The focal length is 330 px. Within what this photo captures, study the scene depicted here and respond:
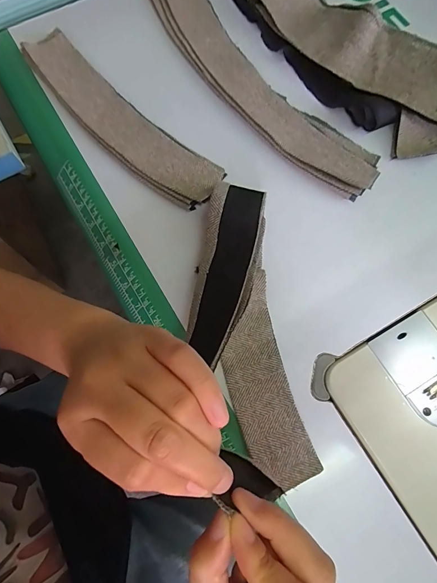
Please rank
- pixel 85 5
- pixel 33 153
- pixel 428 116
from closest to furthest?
pixel 428 116
pixel 85 5
pixel 33 153

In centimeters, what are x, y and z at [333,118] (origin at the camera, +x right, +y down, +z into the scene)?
(12.4, -18.3, 37.2)

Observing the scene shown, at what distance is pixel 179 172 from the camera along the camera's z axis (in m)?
0.341

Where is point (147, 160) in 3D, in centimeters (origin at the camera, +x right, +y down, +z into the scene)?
(-7.0, -12.8, 34.1)

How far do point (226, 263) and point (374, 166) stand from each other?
0.197 m

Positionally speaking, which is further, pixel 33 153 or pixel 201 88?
pixel 33 153

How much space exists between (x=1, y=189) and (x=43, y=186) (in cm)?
14.2

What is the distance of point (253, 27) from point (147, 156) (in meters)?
0.217

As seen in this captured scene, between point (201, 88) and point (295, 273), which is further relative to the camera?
point (201, 88)

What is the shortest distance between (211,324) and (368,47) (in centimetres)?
34.1

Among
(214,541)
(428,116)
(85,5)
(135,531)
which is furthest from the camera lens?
(85,5)

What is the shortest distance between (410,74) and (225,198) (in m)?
0.237

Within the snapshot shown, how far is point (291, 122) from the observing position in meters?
0.366

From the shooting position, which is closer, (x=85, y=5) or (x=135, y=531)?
(x=135, y=531)

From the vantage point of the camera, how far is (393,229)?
330mm

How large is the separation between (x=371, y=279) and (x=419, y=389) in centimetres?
10.6

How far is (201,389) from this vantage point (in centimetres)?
14.5

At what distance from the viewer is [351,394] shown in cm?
28.0

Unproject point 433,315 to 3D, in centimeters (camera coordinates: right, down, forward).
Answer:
(19.9, 2.5, 30.4)

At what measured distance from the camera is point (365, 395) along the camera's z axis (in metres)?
0.280

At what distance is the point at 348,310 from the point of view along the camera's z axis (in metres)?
0.305

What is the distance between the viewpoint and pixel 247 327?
0.294m

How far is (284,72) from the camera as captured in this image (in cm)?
39.4
